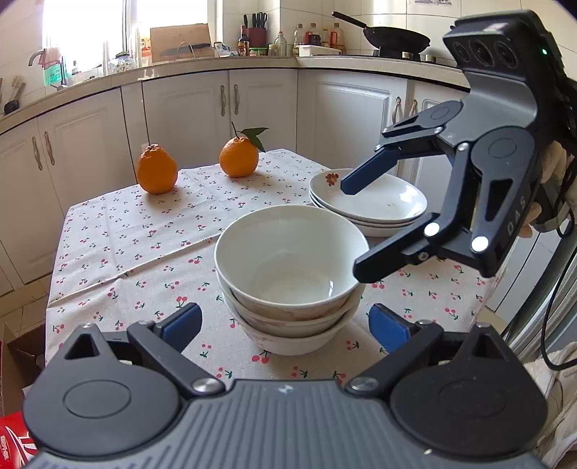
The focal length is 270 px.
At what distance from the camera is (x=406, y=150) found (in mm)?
186

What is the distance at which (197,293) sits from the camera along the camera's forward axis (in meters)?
0.28

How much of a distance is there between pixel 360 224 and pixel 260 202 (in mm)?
185

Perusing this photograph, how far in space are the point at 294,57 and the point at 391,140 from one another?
1.20m

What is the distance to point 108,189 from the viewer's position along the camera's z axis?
0.95 m

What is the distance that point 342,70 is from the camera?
95.1 cm

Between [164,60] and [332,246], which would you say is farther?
[164,60]

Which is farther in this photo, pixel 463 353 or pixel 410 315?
pixel 410 315

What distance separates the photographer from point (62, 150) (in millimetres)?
736

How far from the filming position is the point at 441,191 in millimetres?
828

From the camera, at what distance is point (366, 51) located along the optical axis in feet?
4.16

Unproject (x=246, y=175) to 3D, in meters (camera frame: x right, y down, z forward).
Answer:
(-0.082, -0.137, 0.540)

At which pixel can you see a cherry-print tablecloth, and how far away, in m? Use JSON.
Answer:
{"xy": [144, 245], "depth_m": 0.339}

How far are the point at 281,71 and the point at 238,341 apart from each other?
128.3cm

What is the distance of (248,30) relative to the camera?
124.3 centimetres

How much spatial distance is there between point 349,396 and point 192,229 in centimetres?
35.8

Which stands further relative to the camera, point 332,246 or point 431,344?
point 332,246

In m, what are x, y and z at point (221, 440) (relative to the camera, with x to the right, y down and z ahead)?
(-0.012, 0.036, 0.038)
